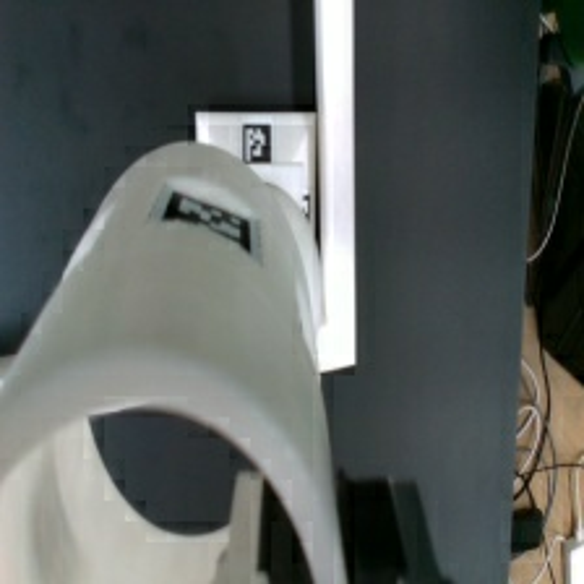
Say the depth of the spot at column 428, row 202.
A: 32 cm
B: 62 cm
A
camera to the spot at column 316, row 134 distance pls
A: 53 cm
B: 30 cm
B
Guess how far the spot at column 29, row 157 is from the lens.
A: 102 cm
B: 29 cm
C: 55 cm
B
Depth reading at the spot at column 410, row 212?
A: 32 cm
B: 22 cm
A
